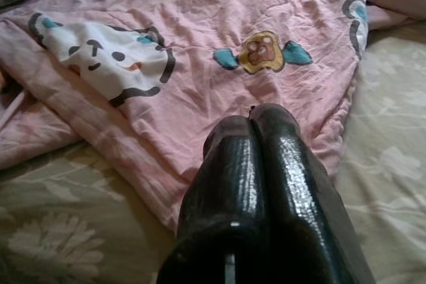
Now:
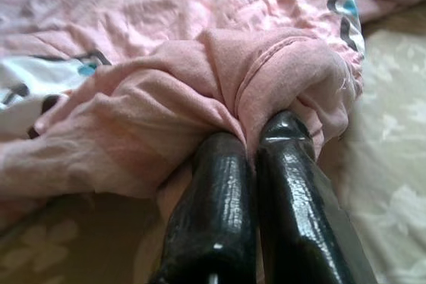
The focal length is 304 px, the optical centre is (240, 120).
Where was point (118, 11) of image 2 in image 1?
[172, 3]
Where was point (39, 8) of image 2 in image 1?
out of view
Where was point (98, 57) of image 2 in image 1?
[154, 31]
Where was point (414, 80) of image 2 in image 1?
[415, 75]
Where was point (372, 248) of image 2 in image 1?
[360, 186]
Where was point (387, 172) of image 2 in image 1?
[380, 137]
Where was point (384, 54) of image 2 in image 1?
[391, 54]
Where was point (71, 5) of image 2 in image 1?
out of view
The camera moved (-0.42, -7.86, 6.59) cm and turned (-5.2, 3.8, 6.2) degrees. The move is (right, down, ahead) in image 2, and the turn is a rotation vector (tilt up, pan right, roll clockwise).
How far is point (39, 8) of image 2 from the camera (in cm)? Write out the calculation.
Match in image 1: out of view, so can't triangulate
Estimated depth ≈ 43.4 cm
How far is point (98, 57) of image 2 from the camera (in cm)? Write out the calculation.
Match in image 1: (154, 31)
Lens distortion: small
Without the rotation = (154, 31) rotated by (5.2, -3.8, -6.2) degrees = (118, 9)
Disparity in y = 9 − 57 = -48 px
Pixels from centre = 9 − 120 = -111 px
Depth = (focal length × move down − pixels from centre × move ahead) ÷ disparity = (304 × (-7.86) − (-111) × 6.59) ÷ (-48) = (-2389.44 − (-731.49)) ÷ (-48) = -1657.95 ÷ (-48) = 34.5 cm
